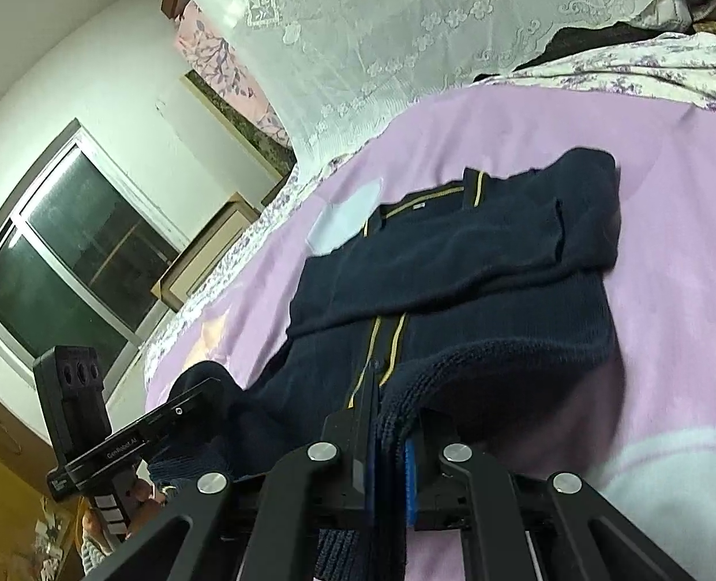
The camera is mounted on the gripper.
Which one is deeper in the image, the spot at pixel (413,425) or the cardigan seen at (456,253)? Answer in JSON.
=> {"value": "cardigan seen at (456,253)"}
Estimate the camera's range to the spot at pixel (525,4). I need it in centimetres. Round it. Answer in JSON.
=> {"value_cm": 43}
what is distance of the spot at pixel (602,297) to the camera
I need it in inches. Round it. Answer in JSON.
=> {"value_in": 7}
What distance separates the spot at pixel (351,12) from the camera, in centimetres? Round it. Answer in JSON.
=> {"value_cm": 66}
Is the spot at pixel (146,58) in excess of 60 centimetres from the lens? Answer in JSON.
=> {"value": true}
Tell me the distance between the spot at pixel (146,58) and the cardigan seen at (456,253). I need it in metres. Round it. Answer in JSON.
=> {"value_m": 2.02}
